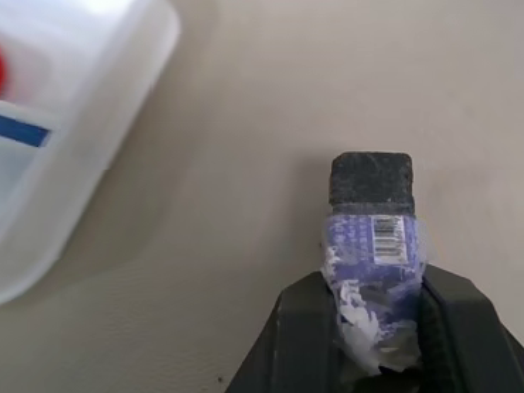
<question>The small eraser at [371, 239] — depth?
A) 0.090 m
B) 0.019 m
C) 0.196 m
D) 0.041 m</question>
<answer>A)</answer>
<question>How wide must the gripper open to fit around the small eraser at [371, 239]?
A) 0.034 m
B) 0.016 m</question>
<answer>B)</answer>
